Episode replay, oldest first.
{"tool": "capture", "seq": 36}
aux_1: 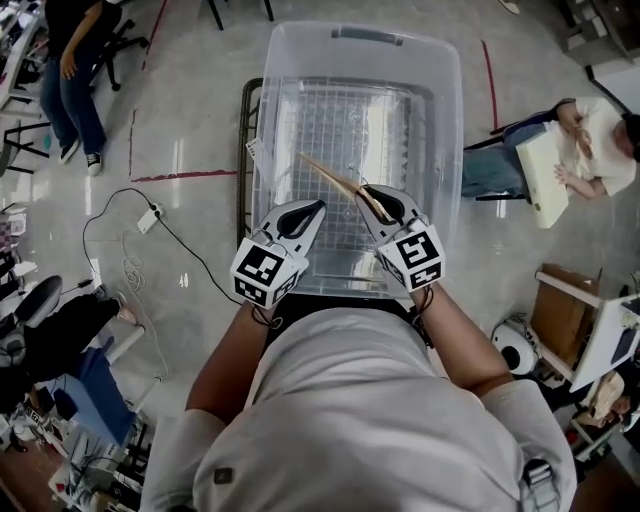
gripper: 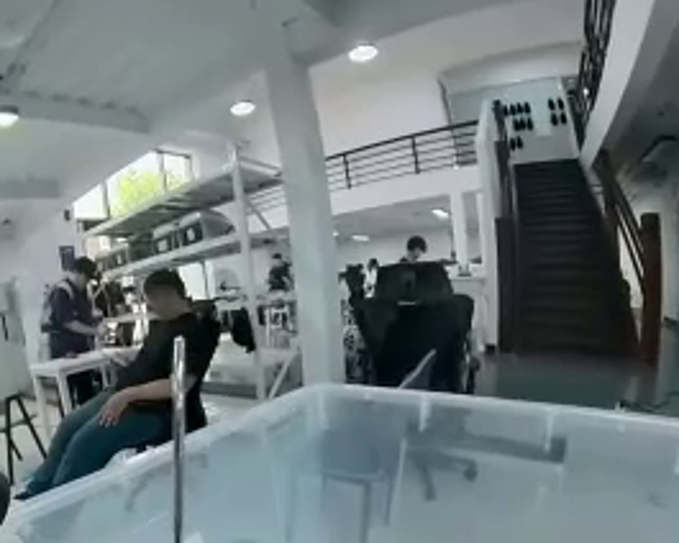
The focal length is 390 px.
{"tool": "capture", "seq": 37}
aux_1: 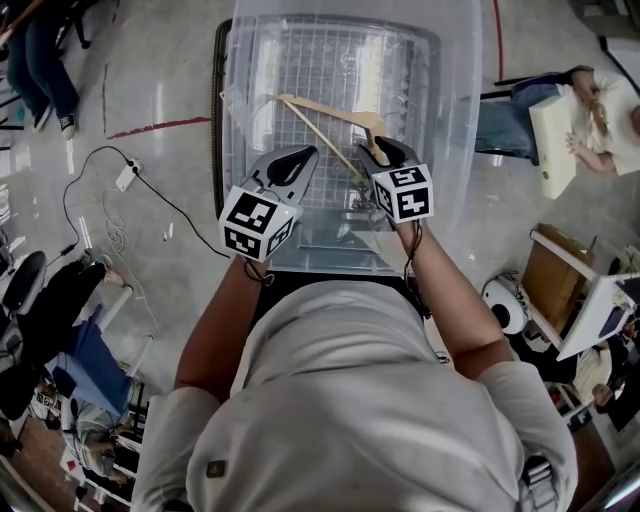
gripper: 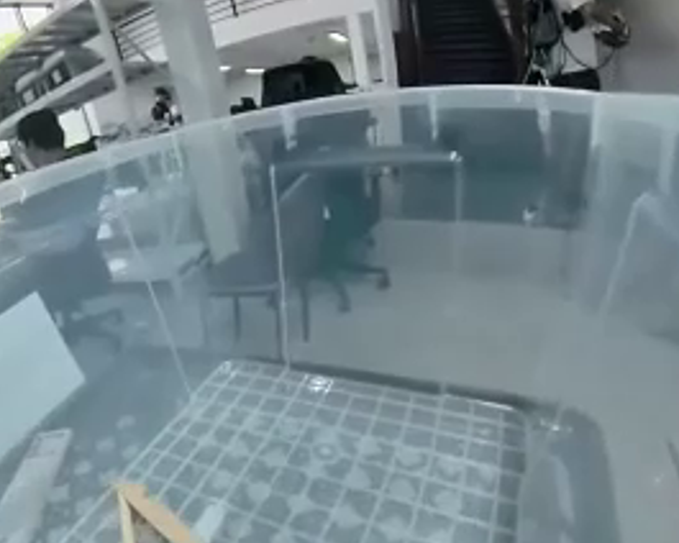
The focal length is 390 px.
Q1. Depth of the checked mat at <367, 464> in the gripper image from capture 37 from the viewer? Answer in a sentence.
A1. That's 1.1 ft.

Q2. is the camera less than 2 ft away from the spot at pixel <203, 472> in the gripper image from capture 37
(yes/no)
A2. yes

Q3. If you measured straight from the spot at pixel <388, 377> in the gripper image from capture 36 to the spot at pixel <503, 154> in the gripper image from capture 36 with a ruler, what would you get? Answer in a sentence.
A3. They're about 17.1 ft apart.

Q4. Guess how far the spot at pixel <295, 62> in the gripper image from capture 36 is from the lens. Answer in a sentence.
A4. The depth is 9.0 ft.

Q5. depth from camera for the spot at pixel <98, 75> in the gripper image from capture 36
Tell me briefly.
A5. Roughly 8.4 ft.

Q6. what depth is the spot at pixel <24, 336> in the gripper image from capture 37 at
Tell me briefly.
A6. 0.8 ft from the camera.

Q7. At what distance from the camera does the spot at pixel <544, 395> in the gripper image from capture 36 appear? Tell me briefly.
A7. Estimated at 8.9 ft.

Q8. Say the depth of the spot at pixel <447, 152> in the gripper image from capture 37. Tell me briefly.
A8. Looks like 1.2 ft.

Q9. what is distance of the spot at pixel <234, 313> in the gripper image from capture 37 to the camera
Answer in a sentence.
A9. It's roughly 1.6 ft from the lens.

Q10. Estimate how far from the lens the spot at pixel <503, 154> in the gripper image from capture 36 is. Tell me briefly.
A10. Maybe 19.9 ft.

